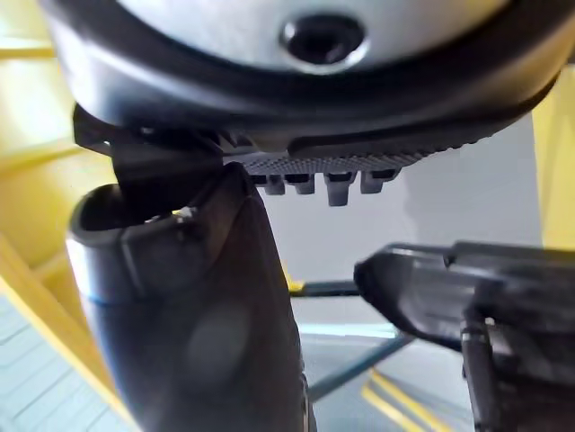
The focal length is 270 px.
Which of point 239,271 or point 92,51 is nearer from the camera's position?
point 92,51

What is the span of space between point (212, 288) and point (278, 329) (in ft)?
0.091

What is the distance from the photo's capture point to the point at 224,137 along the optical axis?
0.063 metres

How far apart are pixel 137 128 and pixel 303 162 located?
4.1 cm

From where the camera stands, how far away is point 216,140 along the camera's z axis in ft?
0.213

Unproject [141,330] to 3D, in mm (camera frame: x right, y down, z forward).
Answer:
(-33, 24, 59)

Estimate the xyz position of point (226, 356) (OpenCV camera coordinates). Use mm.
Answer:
(-16, 32, 65)

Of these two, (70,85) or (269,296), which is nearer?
(70,85)

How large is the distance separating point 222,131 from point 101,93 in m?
0.023

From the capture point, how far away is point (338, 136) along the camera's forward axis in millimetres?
61

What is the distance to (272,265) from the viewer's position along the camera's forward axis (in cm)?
8.1

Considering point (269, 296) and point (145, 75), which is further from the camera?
point (269, 296)

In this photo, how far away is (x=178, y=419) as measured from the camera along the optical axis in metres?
0.065

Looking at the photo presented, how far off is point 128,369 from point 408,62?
8.4 cm

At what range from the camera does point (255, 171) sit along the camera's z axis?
9.0cm

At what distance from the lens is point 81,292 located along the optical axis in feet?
0.188

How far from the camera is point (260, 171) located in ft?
0.293

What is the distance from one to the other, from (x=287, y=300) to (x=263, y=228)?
27 mm

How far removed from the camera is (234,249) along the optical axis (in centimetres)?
6.6

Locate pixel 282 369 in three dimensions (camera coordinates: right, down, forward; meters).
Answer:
(-0.003, 0.044, 0.080)

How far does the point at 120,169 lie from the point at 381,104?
0.188 ft
